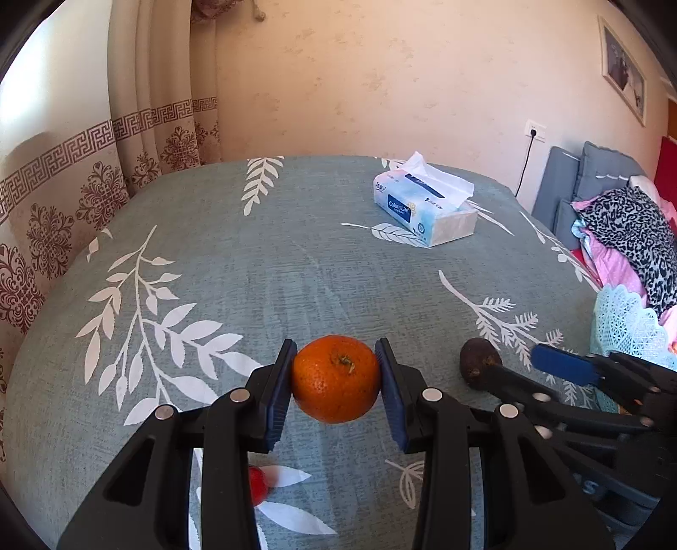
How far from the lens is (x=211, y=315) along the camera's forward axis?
0.681ft

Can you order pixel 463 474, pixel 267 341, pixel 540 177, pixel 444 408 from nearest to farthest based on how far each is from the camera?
pixel 463 474
pixel 444 408
pixel 267 341
pixel 540 177

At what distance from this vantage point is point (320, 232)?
0.302 metres

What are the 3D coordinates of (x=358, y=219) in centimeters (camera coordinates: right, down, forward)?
(2.9, -7.7, 32.8)

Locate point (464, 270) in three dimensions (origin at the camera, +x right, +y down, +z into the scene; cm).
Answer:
(14.4, -1.0, 26.7)

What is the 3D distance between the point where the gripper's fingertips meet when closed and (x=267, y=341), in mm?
85

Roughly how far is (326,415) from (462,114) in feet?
4.099

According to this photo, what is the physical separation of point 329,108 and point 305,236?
2.727 ft

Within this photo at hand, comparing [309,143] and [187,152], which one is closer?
[187,152]

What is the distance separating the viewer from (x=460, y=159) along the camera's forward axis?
1027 mm

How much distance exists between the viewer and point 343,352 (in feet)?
0.324

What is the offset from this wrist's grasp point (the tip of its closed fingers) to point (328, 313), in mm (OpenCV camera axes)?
(-6, -6, 89)

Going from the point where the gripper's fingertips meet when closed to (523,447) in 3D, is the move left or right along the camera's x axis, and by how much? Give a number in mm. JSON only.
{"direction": "right", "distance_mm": 53}

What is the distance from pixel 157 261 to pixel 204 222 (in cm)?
8.8

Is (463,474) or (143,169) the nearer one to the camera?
(463,474)

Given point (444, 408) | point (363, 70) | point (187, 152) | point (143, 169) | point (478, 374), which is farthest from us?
point (363, 70)

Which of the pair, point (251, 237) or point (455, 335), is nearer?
point (455, 335)

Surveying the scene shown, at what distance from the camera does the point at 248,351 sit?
0.614 ft

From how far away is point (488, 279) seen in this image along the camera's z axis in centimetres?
26.0

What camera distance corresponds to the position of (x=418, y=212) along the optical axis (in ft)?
0.943

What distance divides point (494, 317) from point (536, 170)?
1449mm

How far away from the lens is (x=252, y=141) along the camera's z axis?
902 millimetres

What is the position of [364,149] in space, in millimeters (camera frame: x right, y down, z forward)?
(119, -538, 976)

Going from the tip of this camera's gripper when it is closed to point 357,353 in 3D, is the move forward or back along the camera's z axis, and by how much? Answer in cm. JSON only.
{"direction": "back", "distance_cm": 3.0}

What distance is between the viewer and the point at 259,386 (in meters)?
0.081

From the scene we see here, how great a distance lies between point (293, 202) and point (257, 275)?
146mm

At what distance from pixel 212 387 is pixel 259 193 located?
28.6cm
